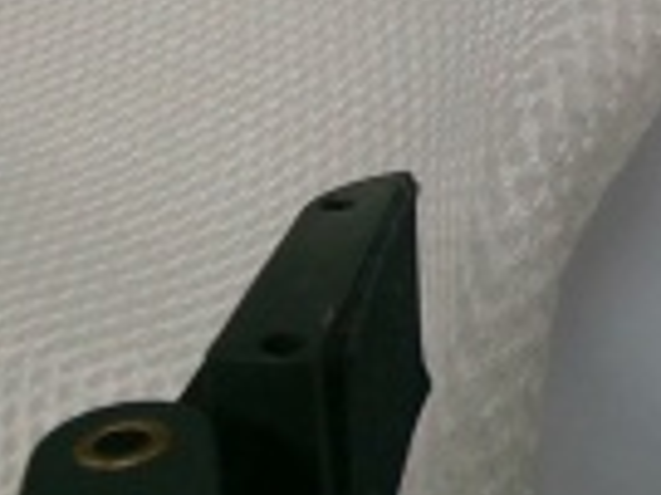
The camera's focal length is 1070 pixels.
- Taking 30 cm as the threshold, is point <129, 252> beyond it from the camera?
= No
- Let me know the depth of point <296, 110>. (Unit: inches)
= 7.2
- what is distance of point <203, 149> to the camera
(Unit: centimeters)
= 18.6
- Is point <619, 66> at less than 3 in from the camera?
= No
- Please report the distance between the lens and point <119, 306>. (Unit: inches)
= 6.9
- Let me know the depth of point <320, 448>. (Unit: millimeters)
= 74
